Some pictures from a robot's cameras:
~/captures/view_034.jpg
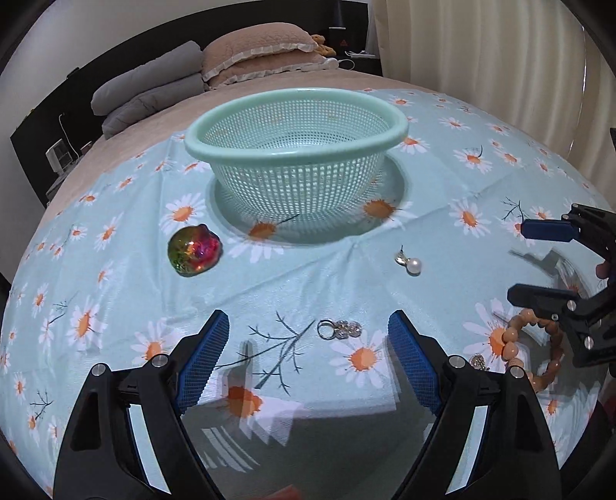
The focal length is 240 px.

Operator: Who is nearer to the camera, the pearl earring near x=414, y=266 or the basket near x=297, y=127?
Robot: the pearl earring
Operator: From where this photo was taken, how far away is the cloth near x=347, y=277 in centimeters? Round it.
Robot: about 16 centimetres
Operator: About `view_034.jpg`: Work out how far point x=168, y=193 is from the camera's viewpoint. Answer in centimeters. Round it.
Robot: about 25 centimetres
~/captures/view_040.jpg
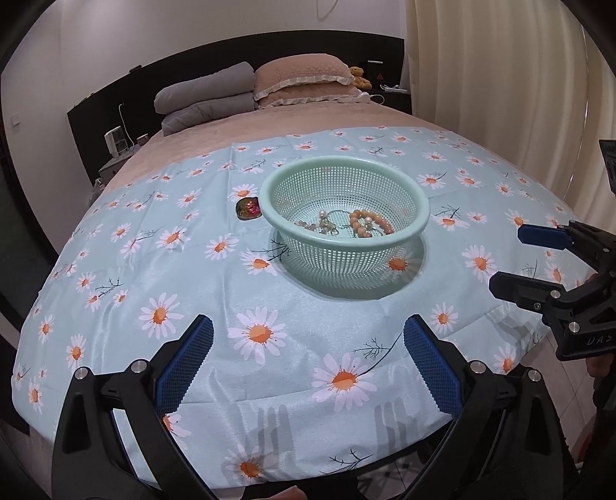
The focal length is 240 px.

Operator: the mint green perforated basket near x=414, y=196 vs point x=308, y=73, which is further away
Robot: point x=308, y=73
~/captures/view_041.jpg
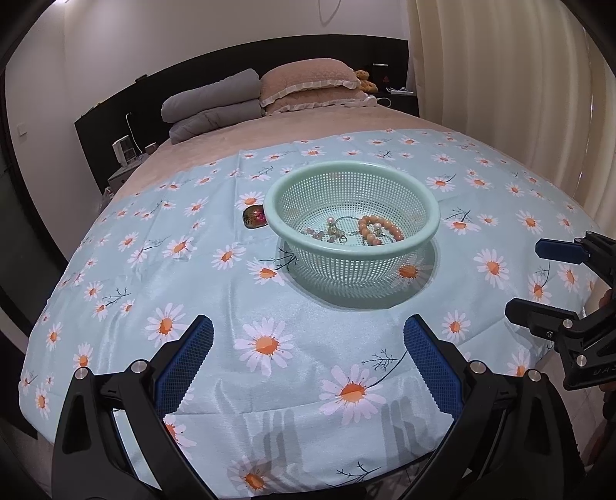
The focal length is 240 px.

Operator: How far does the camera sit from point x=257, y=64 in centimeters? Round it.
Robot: about 131 centimetres
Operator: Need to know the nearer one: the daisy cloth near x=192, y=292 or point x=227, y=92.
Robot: the daisy cloth near x=192, y=292
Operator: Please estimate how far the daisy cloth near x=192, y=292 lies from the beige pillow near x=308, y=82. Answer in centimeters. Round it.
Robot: about 144 centimetres
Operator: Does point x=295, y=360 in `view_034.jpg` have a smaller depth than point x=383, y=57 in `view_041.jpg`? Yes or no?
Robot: yes
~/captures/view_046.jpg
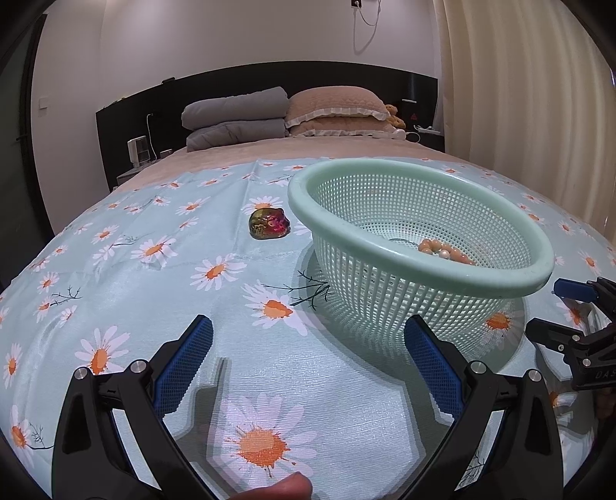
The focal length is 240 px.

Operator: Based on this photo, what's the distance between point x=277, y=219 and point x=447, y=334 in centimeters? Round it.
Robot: about 20 centimetres
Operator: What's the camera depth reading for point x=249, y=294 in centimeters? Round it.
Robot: about 18 centimetres
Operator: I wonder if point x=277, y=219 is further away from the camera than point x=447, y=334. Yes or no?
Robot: yes
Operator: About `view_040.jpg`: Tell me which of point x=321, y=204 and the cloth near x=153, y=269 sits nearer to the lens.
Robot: the cloth near x=153, y=269
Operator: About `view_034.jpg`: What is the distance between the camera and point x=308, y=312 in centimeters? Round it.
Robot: about 15 centimetres
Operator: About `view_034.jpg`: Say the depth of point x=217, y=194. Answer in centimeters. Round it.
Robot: about 23 centimetres
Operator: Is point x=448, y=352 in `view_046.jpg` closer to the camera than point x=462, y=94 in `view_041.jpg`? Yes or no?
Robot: yes
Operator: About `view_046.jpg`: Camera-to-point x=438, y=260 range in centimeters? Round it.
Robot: about 8 centimetres
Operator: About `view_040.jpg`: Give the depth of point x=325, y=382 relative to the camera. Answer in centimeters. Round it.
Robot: about 20 centimetres
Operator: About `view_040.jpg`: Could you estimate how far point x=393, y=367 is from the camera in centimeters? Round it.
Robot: about 20 centimetres
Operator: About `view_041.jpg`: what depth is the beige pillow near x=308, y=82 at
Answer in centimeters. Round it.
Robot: about 120 centimetres
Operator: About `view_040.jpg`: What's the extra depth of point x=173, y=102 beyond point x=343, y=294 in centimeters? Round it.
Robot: about 78 centimetres
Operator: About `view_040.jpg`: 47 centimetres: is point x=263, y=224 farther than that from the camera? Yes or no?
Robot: no
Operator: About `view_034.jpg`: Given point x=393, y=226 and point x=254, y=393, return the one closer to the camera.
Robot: point x=254, y=393
